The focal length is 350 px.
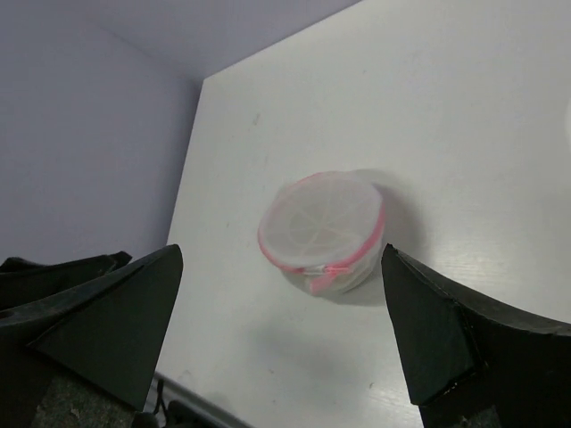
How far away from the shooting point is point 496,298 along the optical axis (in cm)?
35.0

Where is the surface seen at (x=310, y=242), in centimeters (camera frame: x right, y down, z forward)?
(2.0, 3.3, 39.4)

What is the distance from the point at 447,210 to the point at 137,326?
1.235 ft

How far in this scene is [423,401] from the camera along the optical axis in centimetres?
10.2

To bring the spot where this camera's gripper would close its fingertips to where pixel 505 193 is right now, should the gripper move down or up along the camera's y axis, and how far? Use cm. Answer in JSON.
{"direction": "up", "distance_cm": 3.8}

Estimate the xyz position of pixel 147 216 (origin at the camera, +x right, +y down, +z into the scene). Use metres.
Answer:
(-0.345, 0.009, 0.831)

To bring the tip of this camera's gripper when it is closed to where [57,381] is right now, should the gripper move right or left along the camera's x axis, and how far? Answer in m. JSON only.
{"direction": "left", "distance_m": 0.045}

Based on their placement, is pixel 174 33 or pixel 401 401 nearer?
pixel 401 401

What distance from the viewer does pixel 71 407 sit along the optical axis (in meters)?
0.079

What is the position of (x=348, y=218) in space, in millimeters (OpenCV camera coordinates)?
(63, 6, 395)

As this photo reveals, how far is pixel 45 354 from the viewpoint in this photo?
7.0cm

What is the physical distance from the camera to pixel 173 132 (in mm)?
895

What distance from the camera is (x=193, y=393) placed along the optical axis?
0.617 m

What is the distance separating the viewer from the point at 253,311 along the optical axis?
1.872ft

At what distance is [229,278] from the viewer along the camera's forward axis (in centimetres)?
63.3

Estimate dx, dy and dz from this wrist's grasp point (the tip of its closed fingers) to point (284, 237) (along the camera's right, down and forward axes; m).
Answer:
(-0.005, 0.012, 0.270)

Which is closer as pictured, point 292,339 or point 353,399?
point 353,399

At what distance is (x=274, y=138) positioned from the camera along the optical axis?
0.656 meters

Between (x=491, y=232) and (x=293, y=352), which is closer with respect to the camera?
(x=491, y=232)

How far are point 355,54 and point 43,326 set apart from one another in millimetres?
600

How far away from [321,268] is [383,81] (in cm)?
31.4

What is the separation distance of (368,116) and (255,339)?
1.267ft

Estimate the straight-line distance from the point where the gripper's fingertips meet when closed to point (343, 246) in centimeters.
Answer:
22.8

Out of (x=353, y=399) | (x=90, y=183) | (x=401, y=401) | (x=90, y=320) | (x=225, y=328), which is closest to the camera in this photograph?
(x=90, y=320)

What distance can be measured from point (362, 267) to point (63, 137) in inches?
26.48

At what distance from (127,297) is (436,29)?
534 millimetres

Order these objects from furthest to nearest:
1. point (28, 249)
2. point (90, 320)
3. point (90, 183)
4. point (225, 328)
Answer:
1. point (90, 183)
2. point (28, 249)
3. point (225, 328)
4. point (90, 320)
